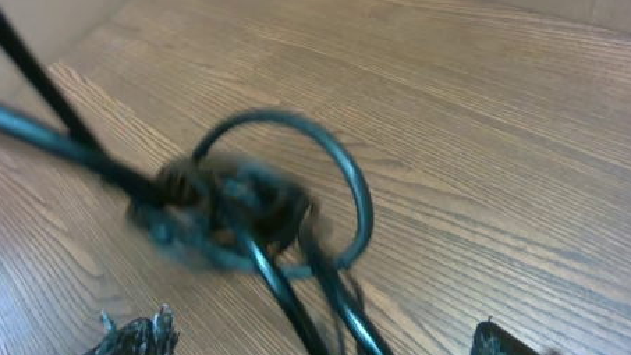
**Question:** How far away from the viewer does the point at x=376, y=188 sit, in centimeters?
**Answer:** 45 cm

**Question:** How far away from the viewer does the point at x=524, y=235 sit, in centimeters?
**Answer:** 38 cm

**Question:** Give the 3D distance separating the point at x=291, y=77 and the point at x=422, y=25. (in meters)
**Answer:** 0.18 m

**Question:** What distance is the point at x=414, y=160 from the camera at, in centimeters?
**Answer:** 46 cm

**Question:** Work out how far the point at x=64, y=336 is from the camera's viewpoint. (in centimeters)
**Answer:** 46 cm

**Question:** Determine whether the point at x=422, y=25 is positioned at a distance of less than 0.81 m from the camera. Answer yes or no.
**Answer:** yes

